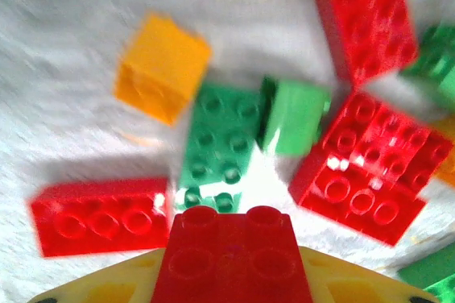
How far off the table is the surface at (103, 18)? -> around 0.000m
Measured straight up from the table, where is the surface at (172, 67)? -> around 0.026m
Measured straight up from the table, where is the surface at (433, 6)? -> around 0.000m
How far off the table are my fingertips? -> around 0.082m
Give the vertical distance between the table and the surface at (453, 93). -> around 0.031m
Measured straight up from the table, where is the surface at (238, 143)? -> around 0.020m
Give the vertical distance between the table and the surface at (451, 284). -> around 0.018m
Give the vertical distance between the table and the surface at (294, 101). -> around 0.030m
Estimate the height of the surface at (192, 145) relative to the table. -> around 0.019m
